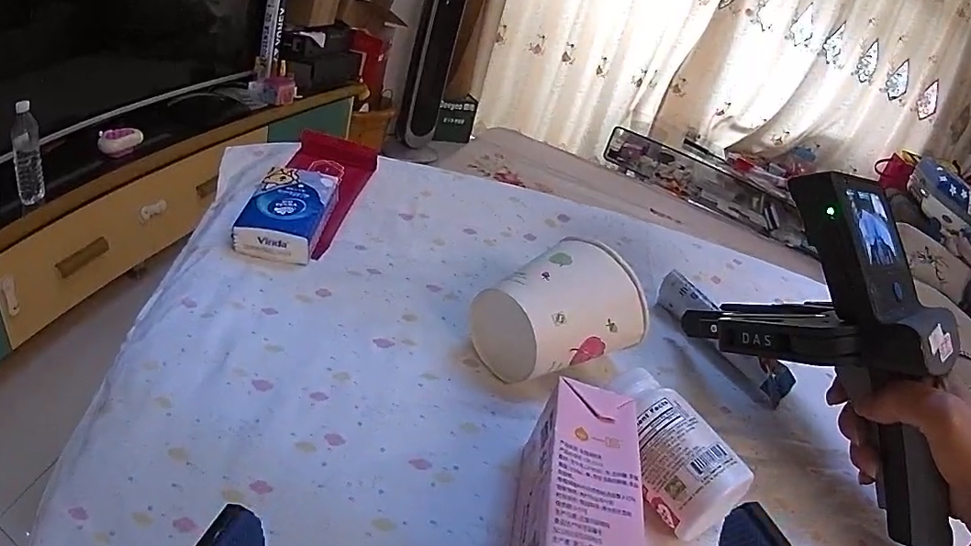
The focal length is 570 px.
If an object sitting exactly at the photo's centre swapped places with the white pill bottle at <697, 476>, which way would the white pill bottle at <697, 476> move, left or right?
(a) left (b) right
a
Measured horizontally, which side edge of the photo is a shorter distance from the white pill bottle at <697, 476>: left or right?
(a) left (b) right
b
